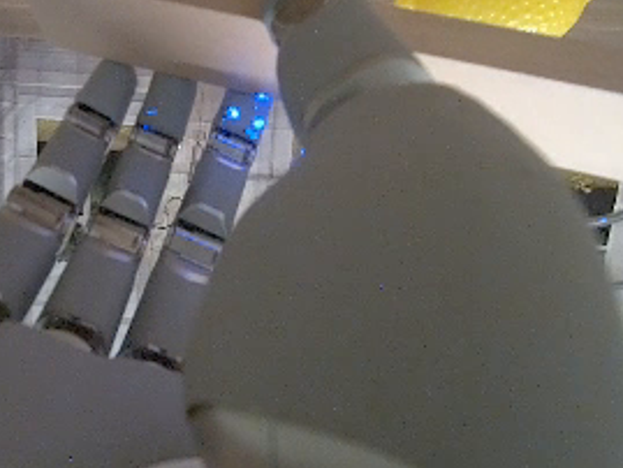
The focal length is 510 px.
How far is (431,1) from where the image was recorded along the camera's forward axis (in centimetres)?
27.9

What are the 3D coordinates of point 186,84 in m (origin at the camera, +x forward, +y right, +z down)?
(0.146, -0.037, -0.040)

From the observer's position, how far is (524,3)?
0.873 feet

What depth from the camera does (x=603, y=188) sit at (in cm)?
62.6

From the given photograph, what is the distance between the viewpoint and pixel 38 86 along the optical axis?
639 millimetres

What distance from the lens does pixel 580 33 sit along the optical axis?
46.3cm

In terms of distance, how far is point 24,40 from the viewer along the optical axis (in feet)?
2.066

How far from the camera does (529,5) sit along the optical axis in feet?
0.873

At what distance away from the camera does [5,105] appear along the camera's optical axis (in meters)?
0.645

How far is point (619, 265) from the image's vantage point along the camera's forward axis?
0.632 m
